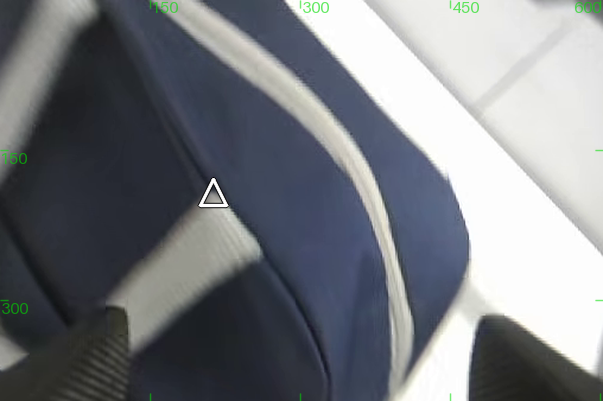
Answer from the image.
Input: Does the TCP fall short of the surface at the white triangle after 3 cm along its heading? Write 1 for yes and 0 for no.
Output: 1
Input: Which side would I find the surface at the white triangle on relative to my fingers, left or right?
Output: Left.
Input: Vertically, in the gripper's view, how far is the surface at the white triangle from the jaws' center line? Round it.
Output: Up: 2 cm.
